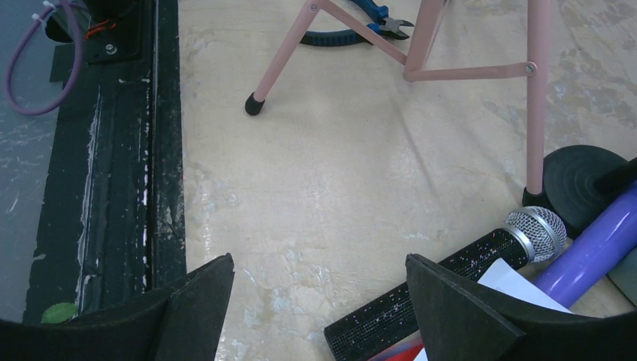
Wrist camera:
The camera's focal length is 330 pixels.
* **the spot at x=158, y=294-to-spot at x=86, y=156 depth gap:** 27.9 cm
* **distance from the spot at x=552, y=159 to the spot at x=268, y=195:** 30.6 cm
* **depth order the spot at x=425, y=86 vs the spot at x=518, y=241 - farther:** the spot at x=425, y=86
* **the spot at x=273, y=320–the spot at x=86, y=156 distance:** 28.5 cm
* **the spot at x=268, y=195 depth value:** 35.3 cm
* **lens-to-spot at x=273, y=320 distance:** 30.1 cm
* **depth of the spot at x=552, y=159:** 34.3 cm
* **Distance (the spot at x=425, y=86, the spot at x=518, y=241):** 21.4 cm
